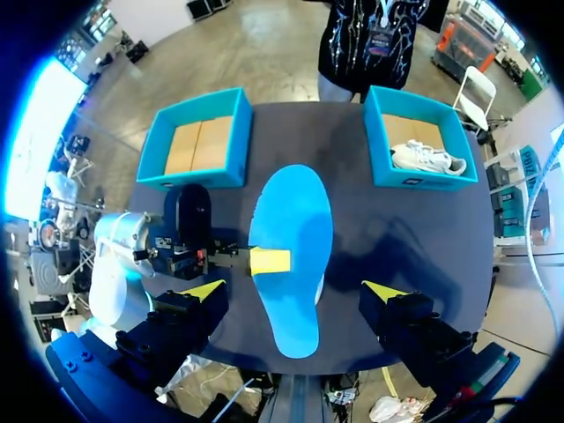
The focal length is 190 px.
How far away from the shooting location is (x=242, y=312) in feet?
1.686

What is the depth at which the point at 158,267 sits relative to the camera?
7.16 inches

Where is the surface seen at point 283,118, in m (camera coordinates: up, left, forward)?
(0.345, 0.039, 0.588)

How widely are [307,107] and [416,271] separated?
0.681 m

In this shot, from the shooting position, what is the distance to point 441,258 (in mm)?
488

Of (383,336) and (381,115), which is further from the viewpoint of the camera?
(381,115)

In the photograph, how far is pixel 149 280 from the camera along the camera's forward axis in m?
0.547

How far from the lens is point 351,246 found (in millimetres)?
520

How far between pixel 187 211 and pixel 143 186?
694 mm

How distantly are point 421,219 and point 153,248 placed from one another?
26.81 inches

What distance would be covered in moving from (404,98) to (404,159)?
231 mm

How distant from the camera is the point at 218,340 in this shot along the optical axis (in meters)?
0.504

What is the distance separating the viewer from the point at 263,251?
176mm

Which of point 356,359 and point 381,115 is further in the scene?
point 356,359

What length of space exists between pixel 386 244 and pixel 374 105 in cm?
42.3

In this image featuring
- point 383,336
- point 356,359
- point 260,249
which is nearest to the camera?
point 383,336

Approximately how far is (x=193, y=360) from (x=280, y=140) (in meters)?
1.406

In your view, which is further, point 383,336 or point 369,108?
point 369,108

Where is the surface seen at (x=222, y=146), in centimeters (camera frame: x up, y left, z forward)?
(24.6, 25.2, 58.5)

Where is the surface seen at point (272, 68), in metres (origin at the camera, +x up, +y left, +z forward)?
(1.624, 0.236, 1.544)

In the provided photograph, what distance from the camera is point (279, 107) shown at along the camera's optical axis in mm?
597

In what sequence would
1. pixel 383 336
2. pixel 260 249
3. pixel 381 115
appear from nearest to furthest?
pixel 383 336 → pixel 260 249 → pixel 381 115

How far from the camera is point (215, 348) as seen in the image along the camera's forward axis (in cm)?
50.0
